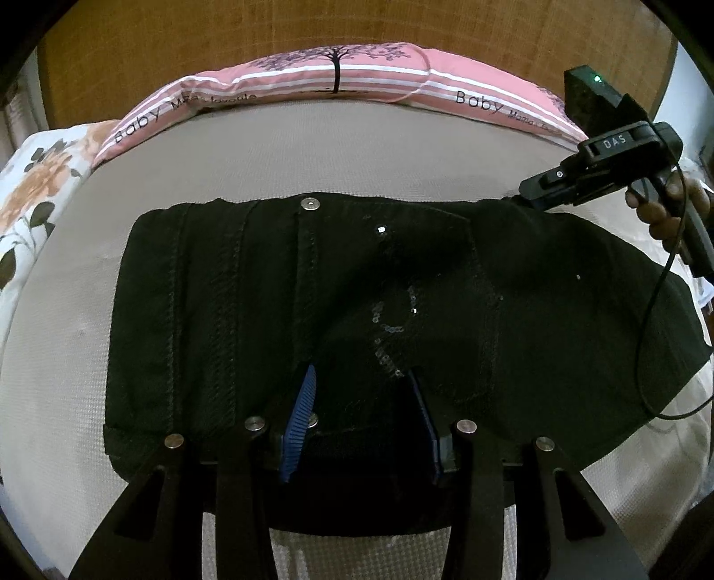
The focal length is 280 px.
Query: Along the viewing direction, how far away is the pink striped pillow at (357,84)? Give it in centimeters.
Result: 31.7 centimeters.
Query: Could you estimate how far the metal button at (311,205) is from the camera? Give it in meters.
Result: 0.137 meters.
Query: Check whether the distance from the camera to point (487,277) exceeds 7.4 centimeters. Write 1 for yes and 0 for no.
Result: 1
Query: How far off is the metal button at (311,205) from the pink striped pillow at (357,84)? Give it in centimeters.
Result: 32.9 centimeters.
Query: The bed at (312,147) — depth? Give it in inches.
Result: 10.0 inches.
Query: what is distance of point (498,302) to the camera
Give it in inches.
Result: 5.6 inches.
